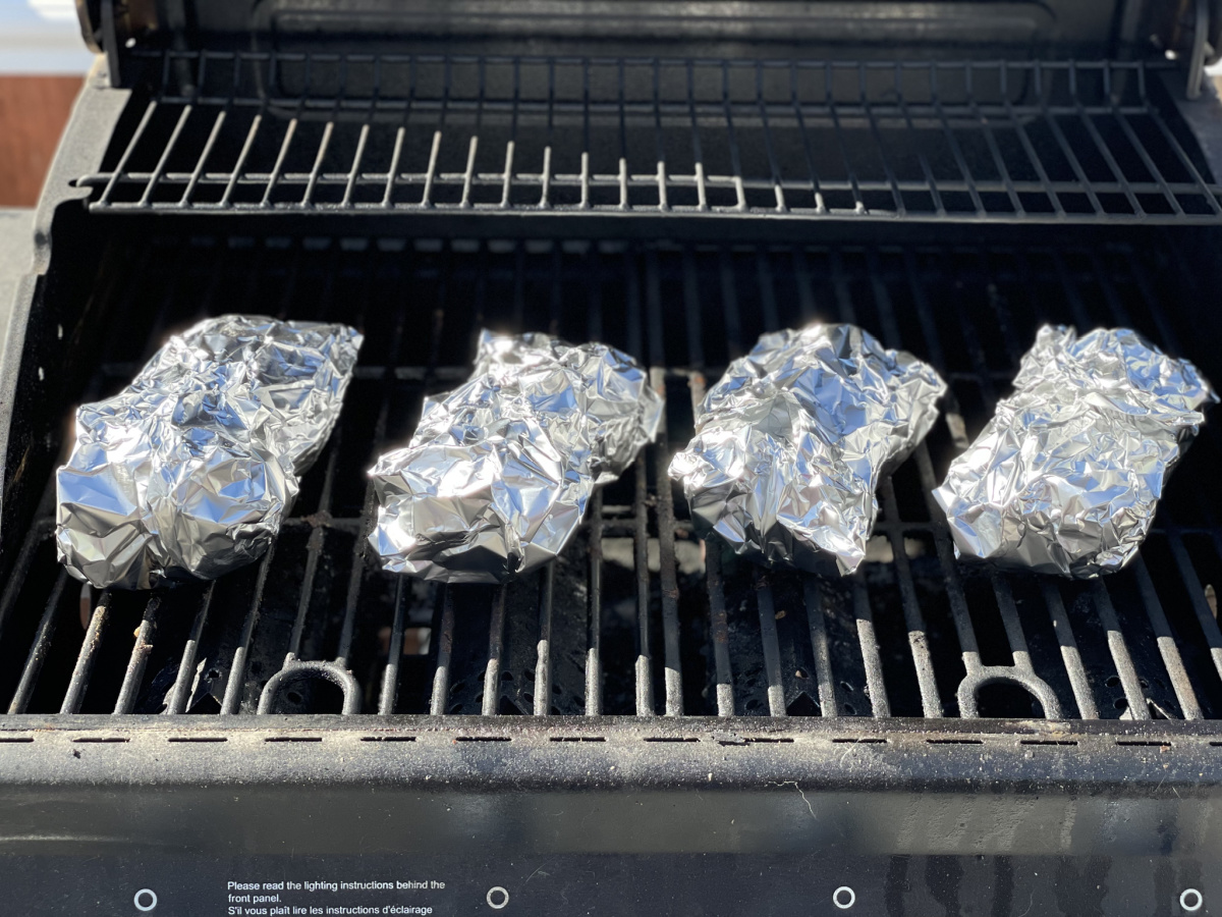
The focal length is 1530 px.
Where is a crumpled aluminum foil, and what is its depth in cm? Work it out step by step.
Pixel: (200, 450)
Edge pixels: (69, 573), (346, 325)
Size in pixels = sqrt((346 - 69)^2 + (573 - 325)^2) = 372 px
True size ≈ 15.5 cm
Depth = focal length * true size / size in pixels = 1530 * 15.5 / 372 = 63.8 cm
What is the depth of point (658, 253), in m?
0.830
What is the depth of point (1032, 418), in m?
0.669
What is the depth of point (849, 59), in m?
0.793
